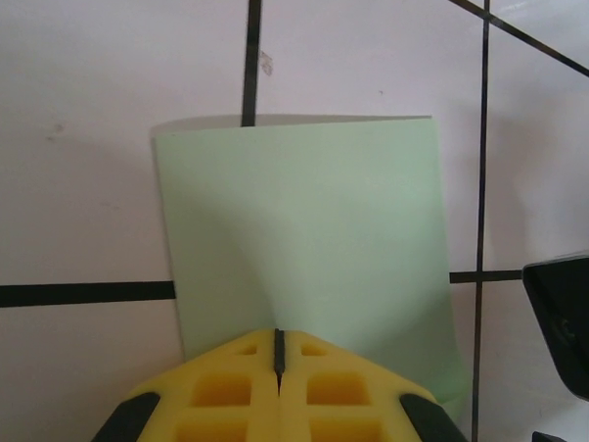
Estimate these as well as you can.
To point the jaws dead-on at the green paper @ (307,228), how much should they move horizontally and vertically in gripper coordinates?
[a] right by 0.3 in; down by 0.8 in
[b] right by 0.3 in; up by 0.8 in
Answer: b
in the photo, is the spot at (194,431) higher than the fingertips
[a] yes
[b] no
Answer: b
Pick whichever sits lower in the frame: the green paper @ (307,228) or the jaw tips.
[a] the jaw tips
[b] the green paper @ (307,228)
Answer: a
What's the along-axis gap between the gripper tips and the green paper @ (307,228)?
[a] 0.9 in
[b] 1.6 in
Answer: a
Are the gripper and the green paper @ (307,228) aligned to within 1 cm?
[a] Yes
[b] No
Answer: b
